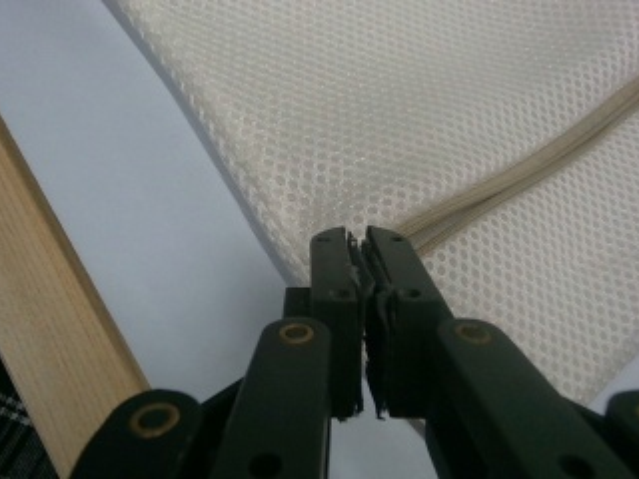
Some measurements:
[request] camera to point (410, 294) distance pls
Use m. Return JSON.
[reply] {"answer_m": 0.077}
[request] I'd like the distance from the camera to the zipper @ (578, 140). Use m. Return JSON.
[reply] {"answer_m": 0.162}
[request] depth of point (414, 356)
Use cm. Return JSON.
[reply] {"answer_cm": 7.5}
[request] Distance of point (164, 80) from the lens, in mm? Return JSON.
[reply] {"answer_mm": 145}
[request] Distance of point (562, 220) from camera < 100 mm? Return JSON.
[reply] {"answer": false}
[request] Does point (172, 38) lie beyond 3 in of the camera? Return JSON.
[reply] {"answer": true}
